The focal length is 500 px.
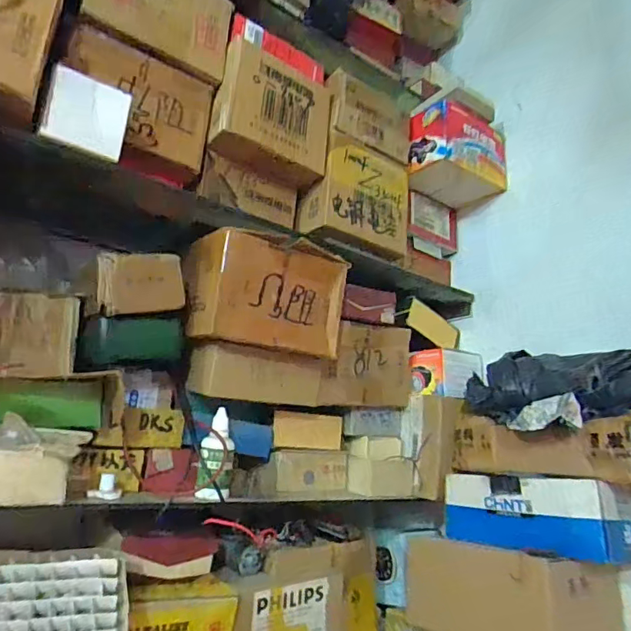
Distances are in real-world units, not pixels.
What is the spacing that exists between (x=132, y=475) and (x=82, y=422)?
7.7 centimetres

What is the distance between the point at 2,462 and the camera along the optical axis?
0.394 metres

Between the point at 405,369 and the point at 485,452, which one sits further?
the point at 405,369

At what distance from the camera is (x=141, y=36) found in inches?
21.48

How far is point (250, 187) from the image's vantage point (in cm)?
62.0

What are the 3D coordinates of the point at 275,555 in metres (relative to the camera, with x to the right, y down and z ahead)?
(-0.048, 0.287, 0.598)

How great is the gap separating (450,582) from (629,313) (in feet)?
1.277

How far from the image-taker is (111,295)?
0.491 meters

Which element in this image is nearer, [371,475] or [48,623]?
[48,623]

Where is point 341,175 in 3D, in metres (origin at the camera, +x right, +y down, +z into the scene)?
(0.034, -0.182, 0.649)

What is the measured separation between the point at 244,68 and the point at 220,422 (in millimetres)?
409

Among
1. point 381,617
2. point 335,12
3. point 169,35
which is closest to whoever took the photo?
point 169,35

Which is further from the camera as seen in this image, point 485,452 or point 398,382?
point 398,382

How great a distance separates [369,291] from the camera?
66.6 cm

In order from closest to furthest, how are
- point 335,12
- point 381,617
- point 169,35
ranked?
point 169,35 < point 381,617 < point 335,12

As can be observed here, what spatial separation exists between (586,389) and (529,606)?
0.223 m

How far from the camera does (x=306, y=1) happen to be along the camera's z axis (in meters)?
0.763

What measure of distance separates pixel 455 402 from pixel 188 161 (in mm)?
443

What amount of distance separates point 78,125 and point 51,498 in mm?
329

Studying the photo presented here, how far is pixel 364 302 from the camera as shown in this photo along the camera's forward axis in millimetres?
663

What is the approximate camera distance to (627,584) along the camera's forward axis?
524 mm

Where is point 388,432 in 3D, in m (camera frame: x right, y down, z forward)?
(0.102, 0.164, 0.704)

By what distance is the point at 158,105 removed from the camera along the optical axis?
1.821ft
